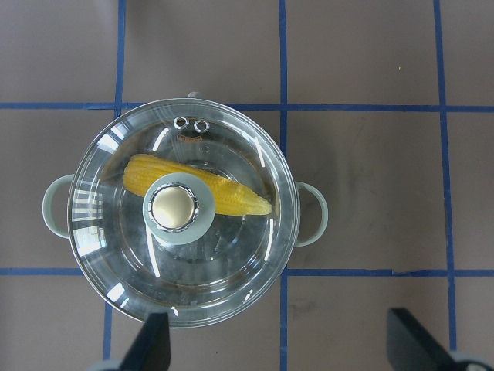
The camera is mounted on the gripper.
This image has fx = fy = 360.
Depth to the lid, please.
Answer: approx. 317mm
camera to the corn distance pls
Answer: approx. 424mm
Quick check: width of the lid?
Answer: approx. 242mm
